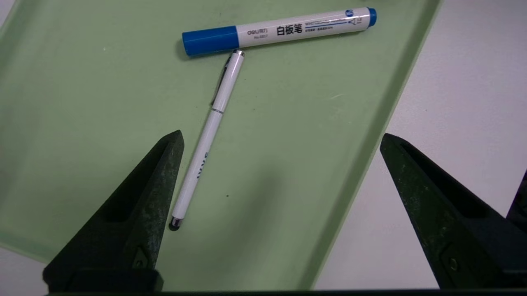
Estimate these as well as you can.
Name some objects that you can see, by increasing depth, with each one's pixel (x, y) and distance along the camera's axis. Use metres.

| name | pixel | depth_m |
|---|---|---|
| blue whiteboard marker | [211, 40] | 0.184 |
| green tray | [87, 88] | 0.189 |
| white stylus pen | [232, 66] | 0.193 |

